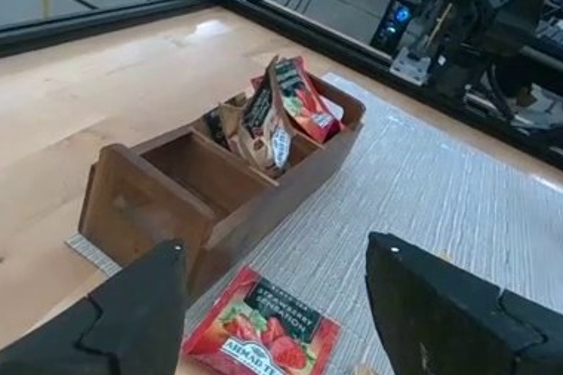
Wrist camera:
Query: Which way, and how far, should the hand shift sideways to be centered on the wooden tray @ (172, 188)?
Result: left 38 millimeters
Query: How far away does the wooden tray sit from the point where this was shot?
Result: approx. 240 millimeters
Query: How much farther forward along the gripper's pointing direction is the red strawberry packet @ (261, 341) than the fingertips?
Result: approx. 106 millimeters
Query: Up or down in the image to point at the red strawberry packet @ (261, 341)?
Result: down
